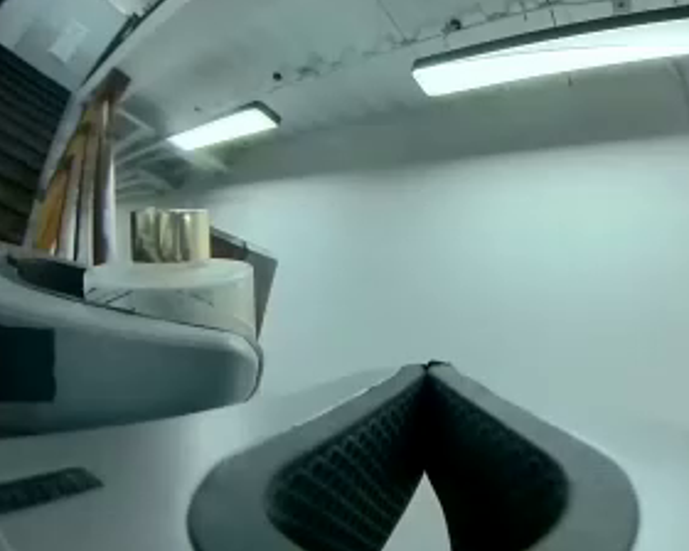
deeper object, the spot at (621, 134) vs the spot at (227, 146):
The spot at (227, 146).
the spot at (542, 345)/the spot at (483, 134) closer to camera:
The spot at (542, 345).
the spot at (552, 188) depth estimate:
1.54 meters.
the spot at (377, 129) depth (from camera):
2.38 meters.
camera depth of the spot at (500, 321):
1.59 meters.
